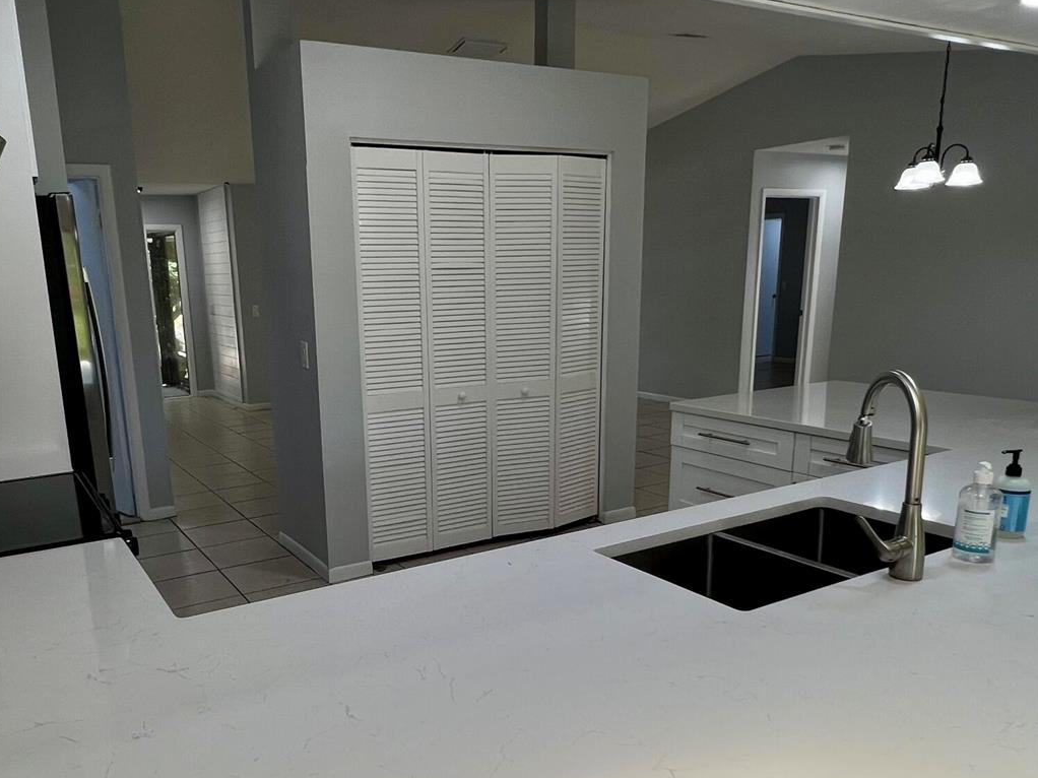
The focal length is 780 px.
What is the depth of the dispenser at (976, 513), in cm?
154.7
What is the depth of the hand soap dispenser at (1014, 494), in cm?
167.5
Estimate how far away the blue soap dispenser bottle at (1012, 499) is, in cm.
167.5
